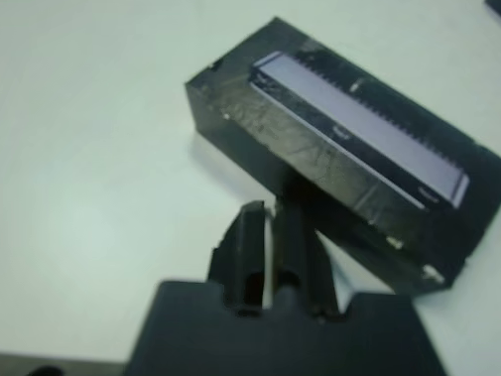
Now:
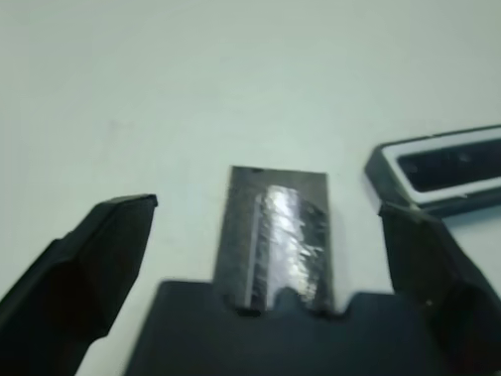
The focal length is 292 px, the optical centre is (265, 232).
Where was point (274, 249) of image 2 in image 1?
moved
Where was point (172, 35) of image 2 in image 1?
out of view
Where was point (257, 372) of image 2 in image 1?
on the gripper
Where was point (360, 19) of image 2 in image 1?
out of view
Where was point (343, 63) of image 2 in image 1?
out of view
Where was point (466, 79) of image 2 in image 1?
out of view
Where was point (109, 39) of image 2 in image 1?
out of view
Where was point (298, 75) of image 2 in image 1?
out of view
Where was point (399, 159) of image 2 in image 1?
out of view
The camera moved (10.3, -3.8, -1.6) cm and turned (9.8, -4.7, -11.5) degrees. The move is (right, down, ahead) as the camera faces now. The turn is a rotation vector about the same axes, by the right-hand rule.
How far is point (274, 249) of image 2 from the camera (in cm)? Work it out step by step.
In image 1: it moved, so can't triangulate
Depth ≈ 13.2 cm
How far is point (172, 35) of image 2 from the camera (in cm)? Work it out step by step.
In image 1: out of view, so can't triangulate
Depth ≈ 25.8 cm
